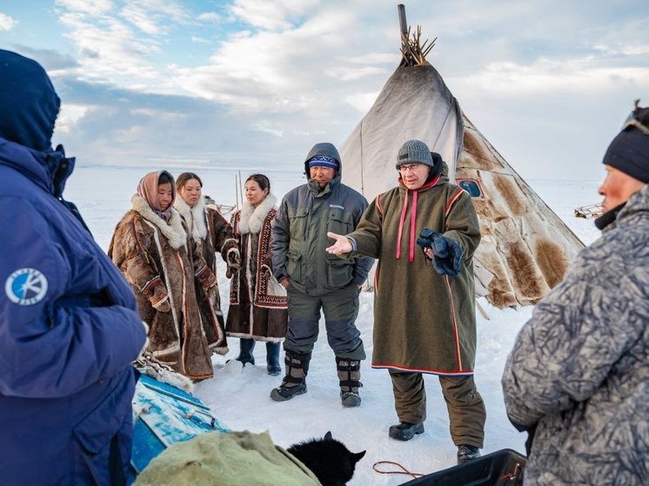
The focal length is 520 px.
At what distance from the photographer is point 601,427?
1218mm

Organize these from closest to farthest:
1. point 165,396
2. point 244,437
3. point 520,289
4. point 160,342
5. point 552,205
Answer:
1. point 244,437
2. point 165,396
3. point 160,342
4. point 520,289
5. point 552,205

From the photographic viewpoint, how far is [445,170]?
11.5 ft

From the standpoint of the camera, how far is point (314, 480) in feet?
4.81

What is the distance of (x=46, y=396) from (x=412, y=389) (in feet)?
7.66

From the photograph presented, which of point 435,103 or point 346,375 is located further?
point 435,103

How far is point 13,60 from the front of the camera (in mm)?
1247

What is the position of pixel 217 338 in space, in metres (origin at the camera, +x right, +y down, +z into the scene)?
(-0.82, 0.73, 4.02)

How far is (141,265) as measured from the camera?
3.48 metres

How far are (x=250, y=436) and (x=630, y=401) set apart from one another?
0.96 m

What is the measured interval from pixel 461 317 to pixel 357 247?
2.28 ft

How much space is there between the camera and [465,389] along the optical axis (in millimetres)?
2875

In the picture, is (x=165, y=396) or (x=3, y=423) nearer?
(x=3, y=423)

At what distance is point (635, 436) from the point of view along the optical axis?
1180mm

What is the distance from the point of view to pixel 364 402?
12.2 ft

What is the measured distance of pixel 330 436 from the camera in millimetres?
2244

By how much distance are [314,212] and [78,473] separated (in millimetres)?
2625

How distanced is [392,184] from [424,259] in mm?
3344

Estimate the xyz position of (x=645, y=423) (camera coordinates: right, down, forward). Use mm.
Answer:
(716, 403, 1167)

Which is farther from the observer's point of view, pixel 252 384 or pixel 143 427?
pixel 252 384

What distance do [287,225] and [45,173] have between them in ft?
8.63

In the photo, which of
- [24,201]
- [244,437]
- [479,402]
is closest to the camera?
[24,201]

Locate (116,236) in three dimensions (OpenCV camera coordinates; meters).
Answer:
(-1.41, -0.05, 3.55)
